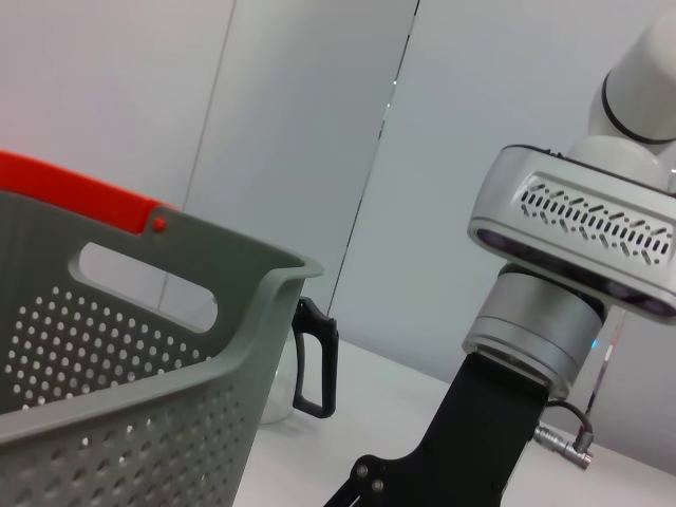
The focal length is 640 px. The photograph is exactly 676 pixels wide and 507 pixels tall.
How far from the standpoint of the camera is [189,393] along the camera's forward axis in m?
0.238

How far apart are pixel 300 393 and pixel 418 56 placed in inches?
20.65

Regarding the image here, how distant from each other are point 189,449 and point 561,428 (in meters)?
0.727

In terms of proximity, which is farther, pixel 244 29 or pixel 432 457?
pixel 244 29

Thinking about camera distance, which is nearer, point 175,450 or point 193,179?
point 175,450

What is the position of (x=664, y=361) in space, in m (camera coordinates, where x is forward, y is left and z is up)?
(0.824, -0.423, -0.132)

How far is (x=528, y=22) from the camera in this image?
2.778 ft

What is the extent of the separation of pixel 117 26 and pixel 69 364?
0.819ft

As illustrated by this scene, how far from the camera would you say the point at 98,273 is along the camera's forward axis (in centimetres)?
54.0

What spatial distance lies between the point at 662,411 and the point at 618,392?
56 millimetres

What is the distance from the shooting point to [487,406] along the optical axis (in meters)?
0.325

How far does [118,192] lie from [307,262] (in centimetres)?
14.3

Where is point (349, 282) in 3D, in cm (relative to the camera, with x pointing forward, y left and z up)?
(94.9, -2.6, -3.6)

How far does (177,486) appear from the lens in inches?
10.09

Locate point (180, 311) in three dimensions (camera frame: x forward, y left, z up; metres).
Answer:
(0.647, 0.152, -0.053)

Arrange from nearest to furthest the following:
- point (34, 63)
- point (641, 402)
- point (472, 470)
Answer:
point (472, 470), point (34, 63), point (641, 402)

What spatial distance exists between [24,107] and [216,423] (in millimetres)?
284

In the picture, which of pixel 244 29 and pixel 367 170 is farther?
pixel 367 170

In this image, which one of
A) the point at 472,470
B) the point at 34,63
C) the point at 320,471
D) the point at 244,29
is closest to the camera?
the point at 472,470

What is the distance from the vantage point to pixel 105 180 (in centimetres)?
51.4

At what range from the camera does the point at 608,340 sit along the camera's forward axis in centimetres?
84.7

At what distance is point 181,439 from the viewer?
0.246m

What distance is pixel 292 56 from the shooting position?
0.682 m
